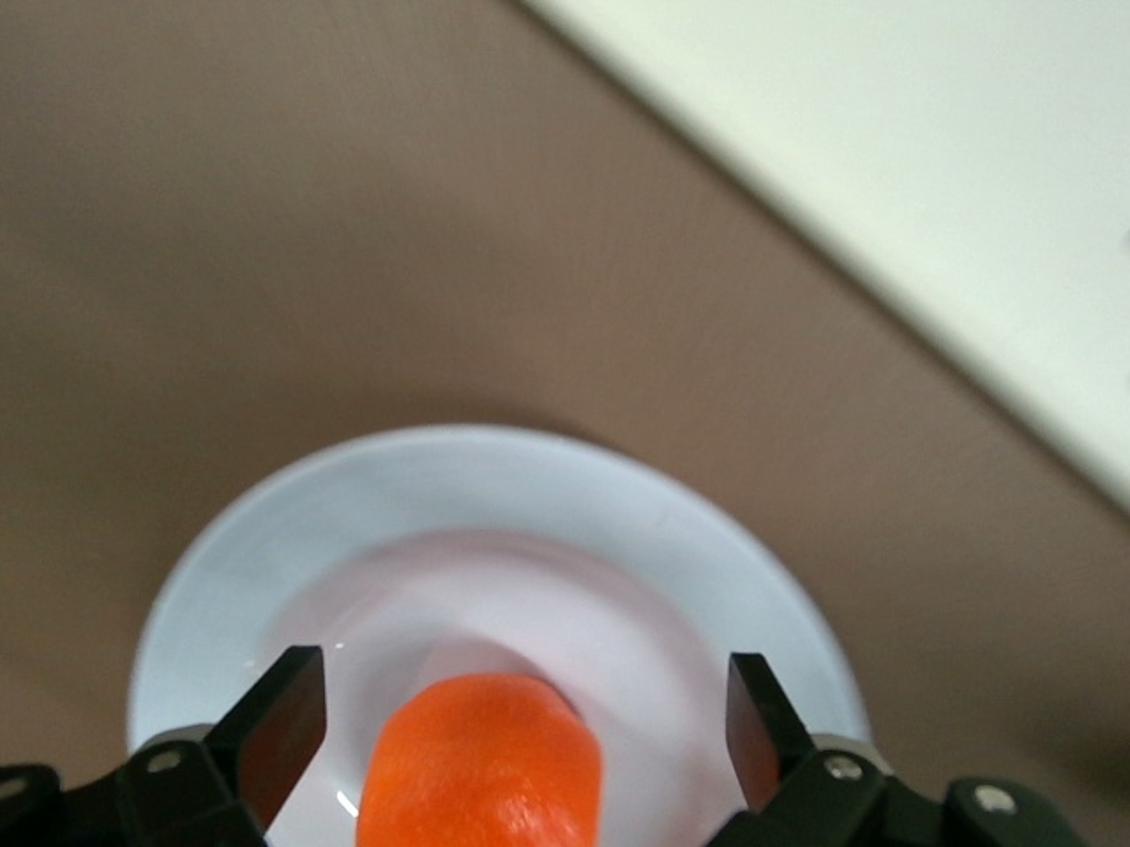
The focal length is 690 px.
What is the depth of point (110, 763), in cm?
24.7
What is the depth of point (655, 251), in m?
0.198
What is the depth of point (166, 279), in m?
0.214
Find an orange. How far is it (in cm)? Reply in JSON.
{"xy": [481, 768], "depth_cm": 17.0}
